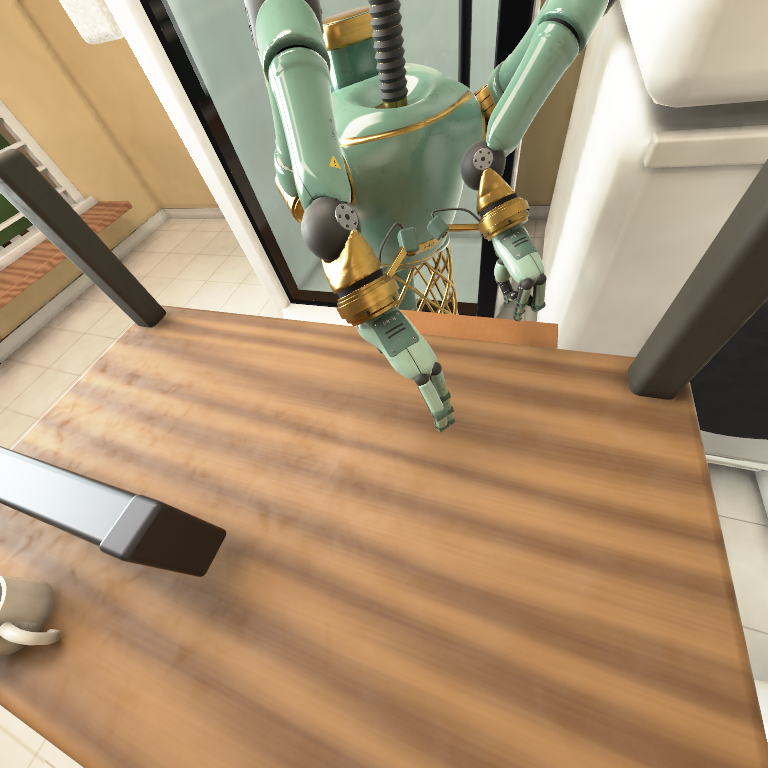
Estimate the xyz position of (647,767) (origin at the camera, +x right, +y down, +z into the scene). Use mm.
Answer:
(202, 295, 259)

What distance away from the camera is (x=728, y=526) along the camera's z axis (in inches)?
41.01

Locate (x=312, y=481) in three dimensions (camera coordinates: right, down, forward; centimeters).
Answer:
(-9.4, 12.8, 44.3)

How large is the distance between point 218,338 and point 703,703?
767 millimetres

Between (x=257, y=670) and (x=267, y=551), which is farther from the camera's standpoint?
(x=267, y=551)

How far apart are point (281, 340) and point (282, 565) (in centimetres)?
37.1

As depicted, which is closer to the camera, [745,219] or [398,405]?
[745,219]

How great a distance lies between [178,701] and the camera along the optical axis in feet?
1.09

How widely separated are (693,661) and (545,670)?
12.3 centimetres

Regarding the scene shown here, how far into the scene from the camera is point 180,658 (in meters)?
0.35

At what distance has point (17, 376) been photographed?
2.09 m

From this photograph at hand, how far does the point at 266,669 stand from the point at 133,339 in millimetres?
649

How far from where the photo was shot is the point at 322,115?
0.964 ft

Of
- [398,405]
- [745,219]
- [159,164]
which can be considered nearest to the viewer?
[745,219]

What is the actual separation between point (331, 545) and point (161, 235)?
3466 millimetres

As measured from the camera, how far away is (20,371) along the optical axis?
2.11 m

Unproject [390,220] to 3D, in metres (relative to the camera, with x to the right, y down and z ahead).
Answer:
(0.011, -0.288, 0.594)

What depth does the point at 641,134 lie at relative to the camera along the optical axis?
0.55 m

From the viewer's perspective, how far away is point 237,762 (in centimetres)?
29.9

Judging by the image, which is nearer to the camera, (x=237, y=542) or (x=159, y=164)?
(x=237, y=542)

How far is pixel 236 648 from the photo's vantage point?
0.35 meters

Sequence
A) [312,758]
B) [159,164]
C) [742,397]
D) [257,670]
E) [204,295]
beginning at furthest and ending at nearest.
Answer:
[159,164] > [204,295] > [742,397] > [257,670] > [312,758]

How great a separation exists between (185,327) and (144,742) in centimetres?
60.7
